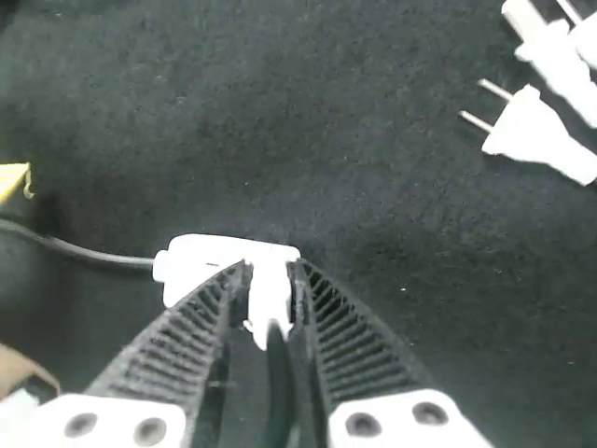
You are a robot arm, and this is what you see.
What depth would a depth sensor at the camera report for the plugs at <535, 130>? Answer in m. Format: JSON
Answer: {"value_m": 0.153}
What depth would a depth sensor at the camera report for pixel <43, 198>? Answer in m. Format: JSON
Answer: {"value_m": 0.177}
What depth would a depth sensor at the camera report for pixel <575, 129>? Answer in m. Format: JSON
Answer: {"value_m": 0.154}
What depth would a depth sensor at the camera report for pixel <295, 189>? Answer in m. Format: JSON
Answer: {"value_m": 0.166}
What depth would a depth sensor at the camera report for pixel <348, 327>? Answer in m. Format: JSON
Answer: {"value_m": 0.102}
What depth would a depth sensor at the camera report for pixel <499, 209>? Answer in m. Format: JSON
Answer: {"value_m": 0.158}
